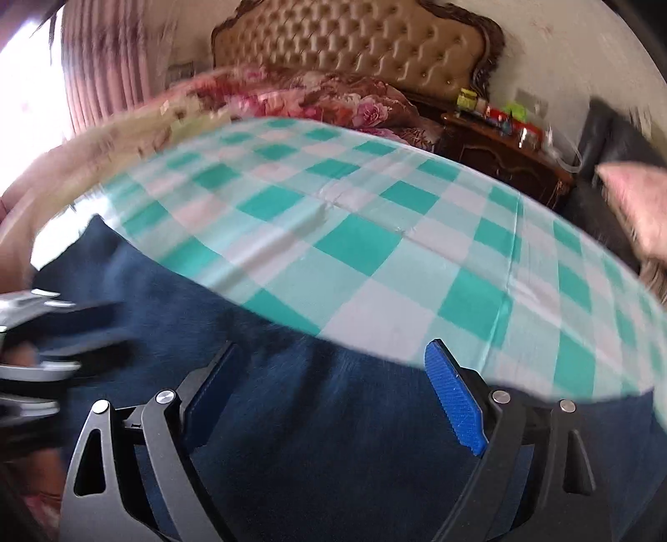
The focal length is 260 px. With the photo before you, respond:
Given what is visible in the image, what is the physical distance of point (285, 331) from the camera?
0.152 metres

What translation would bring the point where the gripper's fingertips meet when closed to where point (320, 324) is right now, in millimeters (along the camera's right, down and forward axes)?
(-11, -4, 34)

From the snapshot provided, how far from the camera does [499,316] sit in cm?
16.7

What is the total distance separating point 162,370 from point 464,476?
188 millimetres

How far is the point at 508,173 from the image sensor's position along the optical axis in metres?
0.719

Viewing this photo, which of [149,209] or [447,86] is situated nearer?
[149,209]

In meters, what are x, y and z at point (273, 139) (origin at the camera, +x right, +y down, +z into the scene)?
(-0.109, -0.237, 0.395)

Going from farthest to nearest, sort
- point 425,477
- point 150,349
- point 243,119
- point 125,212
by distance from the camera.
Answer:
point 243,119, point 125,212, point 150,349, point 425,477

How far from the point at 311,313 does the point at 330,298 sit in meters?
0.018

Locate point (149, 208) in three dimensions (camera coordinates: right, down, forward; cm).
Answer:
(-23.5, -8.4, 25.2)

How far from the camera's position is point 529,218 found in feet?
0.885

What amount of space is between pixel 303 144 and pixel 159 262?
295mm

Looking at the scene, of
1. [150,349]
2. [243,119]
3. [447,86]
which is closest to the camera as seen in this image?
[150,349]

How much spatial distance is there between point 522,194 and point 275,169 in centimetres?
38.0

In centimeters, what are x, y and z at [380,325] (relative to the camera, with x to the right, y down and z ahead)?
(3.0, 3.3, 16.4)

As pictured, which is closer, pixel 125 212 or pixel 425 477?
pixel 425 477

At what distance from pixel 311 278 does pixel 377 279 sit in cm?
5.0

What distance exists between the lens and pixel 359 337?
0.158 metres

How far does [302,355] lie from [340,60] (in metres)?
1.561

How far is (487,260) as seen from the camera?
209 mm

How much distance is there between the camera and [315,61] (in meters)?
1.129

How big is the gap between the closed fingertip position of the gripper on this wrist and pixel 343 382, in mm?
24

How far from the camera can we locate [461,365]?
14.2 centimetres

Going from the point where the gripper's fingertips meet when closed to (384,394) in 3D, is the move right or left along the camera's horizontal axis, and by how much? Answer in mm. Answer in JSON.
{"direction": "right", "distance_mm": 26}

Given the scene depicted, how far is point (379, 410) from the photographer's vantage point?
0.121 metres

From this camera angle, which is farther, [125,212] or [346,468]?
[125,212]

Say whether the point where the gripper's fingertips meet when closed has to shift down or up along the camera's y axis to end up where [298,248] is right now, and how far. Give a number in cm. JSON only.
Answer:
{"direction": "up", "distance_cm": 5.9}
